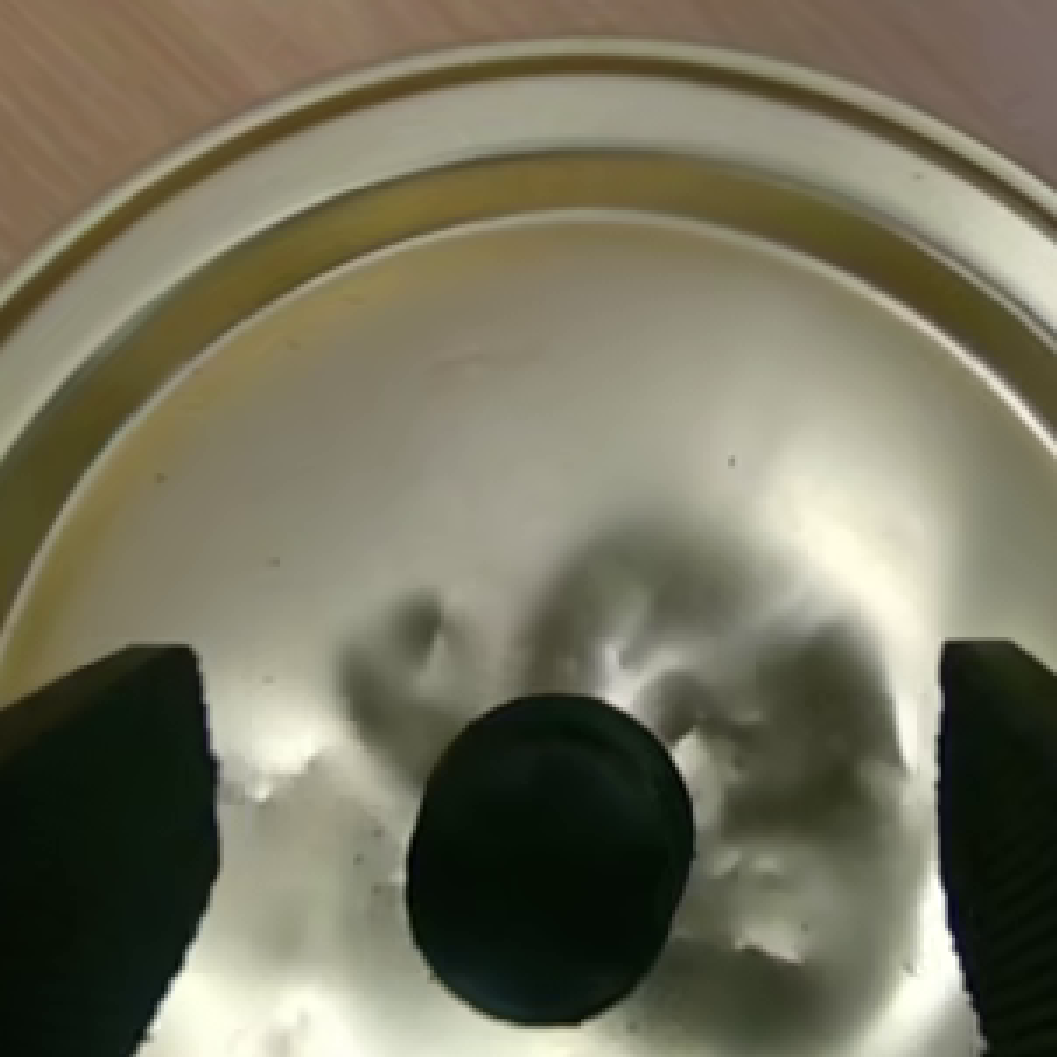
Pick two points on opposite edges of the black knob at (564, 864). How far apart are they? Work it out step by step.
Physical size ≈ 2.5 cm
Edge pixels: (416, 815), (678, 902)
Size in pixels = √((678 − 416)² + (902 − 815)²) = 276 px
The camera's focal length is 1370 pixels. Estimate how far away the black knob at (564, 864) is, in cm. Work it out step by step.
Depth = focal length × physical size ÷ size in pixels = 1370 × 2.5 ÷ 276 = 12.4 cm
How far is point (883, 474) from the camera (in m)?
0.150
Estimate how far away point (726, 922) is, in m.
0.140
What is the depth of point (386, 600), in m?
0.147
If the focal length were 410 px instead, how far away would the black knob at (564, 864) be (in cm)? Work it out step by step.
Depth = focal length × physical size ÷ size in pixels = 410 × 2.5 ÷ 276 = 3.7 cm
